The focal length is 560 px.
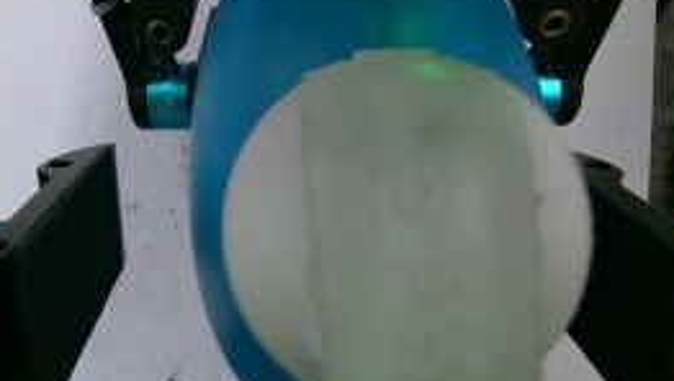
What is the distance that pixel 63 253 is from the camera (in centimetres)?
8.0

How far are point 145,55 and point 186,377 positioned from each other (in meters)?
0.249

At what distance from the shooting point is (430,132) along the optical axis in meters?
0.056

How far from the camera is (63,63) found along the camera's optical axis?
0.313 metres

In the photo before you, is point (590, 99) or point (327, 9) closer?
point (327, 9)

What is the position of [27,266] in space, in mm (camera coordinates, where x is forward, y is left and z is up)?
(69, 41, -10)

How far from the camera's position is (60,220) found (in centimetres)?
7.9

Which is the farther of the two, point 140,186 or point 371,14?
point 140,186

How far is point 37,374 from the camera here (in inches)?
2.85

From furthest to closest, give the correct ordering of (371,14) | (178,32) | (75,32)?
1. (75,32)
2. (178,32)
3. (371,14)

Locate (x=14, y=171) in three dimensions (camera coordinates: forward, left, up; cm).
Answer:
(31.2, 19.2, 1.1)

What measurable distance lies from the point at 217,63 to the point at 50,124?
26.8cm

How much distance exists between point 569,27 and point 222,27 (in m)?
0.065

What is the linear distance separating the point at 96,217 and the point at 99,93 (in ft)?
0.815

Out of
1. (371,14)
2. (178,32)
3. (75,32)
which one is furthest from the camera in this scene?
(75,32)

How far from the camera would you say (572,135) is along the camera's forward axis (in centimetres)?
33.0

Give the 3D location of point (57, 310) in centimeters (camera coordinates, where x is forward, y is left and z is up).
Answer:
(7.8, 4.1, -1.8)

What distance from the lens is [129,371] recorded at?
0.316 m

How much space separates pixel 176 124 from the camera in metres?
0.125

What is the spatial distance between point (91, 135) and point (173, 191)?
60 millimetres

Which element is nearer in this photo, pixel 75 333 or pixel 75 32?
pixel 75 333

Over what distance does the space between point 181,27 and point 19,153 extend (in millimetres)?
259

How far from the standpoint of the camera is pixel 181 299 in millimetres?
317
